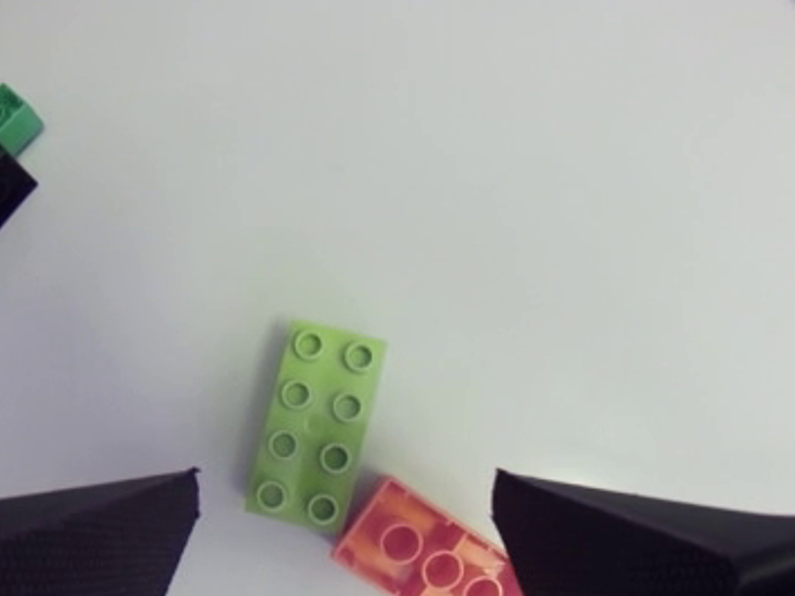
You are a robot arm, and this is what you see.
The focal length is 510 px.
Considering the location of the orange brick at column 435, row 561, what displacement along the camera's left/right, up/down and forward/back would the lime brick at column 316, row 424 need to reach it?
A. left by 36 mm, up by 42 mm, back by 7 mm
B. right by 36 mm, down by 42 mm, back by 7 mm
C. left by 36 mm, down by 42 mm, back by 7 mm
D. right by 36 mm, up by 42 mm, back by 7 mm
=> B. right by 36 mm, down by 42 mm, back by 7 mm
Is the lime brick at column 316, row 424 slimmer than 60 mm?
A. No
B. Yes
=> B. Yes
